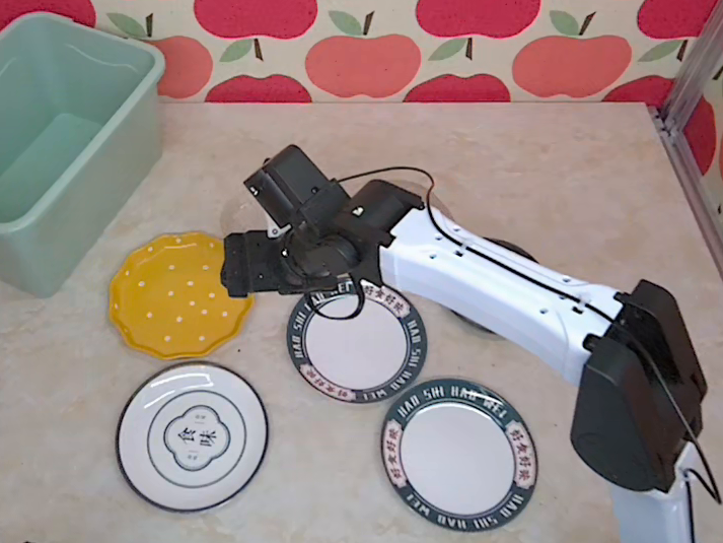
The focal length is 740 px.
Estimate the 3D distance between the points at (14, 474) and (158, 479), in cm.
17.1
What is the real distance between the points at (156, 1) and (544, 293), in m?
0.778
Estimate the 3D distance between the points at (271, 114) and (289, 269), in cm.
53.1
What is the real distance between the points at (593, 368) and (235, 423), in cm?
51.5
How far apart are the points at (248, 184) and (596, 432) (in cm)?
35.2
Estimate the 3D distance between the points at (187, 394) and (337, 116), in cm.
52.8
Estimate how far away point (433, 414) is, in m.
0.904
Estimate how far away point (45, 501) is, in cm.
84.3
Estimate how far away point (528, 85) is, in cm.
124.9
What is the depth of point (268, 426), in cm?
87.9
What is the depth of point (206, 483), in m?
0.851
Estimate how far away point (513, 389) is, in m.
0.933
